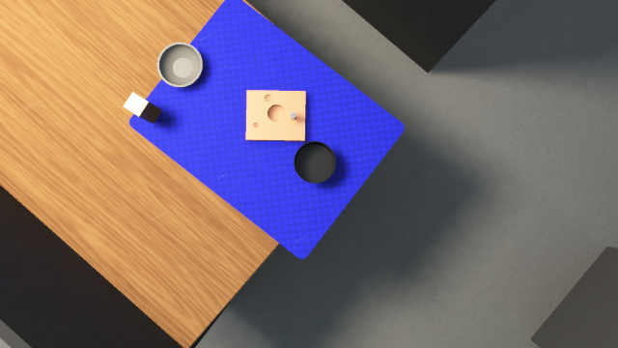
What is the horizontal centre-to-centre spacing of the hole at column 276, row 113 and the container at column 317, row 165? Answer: 14.3 centimetres
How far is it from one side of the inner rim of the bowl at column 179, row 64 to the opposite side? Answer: 9.3 centimetres
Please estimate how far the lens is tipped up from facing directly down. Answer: 3 degrees
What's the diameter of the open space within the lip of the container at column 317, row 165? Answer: 9.1 centimetres
